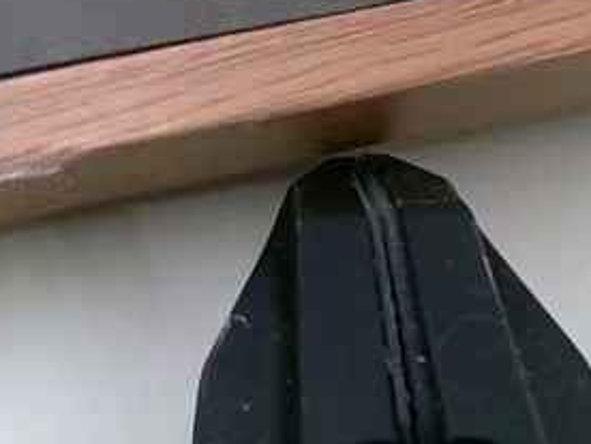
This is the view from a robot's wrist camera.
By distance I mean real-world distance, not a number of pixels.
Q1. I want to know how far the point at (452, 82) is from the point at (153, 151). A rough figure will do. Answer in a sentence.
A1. The vector from the point at (452, 82) to the point at (153, 151) has a length of 3 cm.

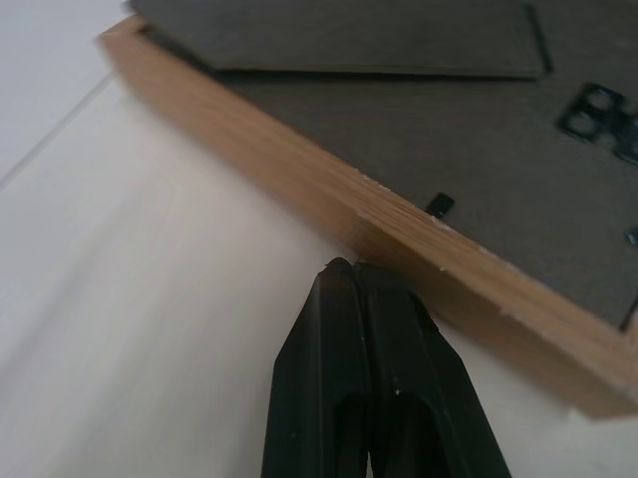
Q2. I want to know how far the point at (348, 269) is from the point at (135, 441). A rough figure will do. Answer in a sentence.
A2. The vector from the point at (348, 269) to the point at (135, 441) has a length of 6 cm.

